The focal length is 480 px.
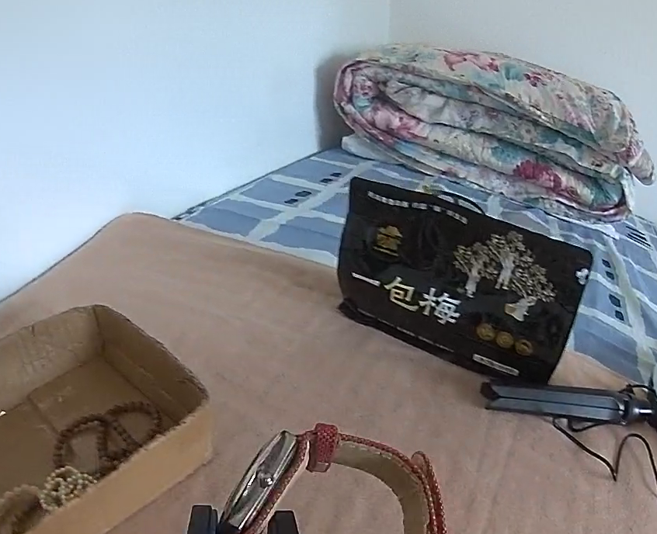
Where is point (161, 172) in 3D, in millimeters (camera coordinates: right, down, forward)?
(-249, -156, 708)

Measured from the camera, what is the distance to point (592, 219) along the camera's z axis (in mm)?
994

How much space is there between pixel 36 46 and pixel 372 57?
0.74 m

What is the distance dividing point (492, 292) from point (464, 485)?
0.573 feet

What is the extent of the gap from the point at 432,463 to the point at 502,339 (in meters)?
0.14

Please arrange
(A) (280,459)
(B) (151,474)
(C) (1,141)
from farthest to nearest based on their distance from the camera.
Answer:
(C) (1,141) → (B) (151,474) → (A) (280,459)

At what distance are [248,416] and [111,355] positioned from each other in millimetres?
135

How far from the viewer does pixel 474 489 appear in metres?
0.32

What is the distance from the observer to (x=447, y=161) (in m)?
1.07

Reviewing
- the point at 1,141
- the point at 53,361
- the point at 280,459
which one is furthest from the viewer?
the point at 1,141

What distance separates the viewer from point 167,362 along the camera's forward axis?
32.3 centimetres

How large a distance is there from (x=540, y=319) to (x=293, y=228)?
41.0cm

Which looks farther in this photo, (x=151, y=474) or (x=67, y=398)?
(x=67, y=398)

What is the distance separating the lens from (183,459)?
28.5 cm

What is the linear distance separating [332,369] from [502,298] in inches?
6.72

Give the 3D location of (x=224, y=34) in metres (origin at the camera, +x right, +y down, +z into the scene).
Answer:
(-0.152, -0.412, 0.748)

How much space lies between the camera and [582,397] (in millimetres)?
404

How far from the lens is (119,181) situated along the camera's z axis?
625mm

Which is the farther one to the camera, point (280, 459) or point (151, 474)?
point (151, 474)

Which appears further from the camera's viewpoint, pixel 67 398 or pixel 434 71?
pixel 434 71

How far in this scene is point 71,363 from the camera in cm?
36.8

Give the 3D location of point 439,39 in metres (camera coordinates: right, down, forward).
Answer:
(0.376, -0.741, 1.381)

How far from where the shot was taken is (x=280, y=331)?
1.532 ft
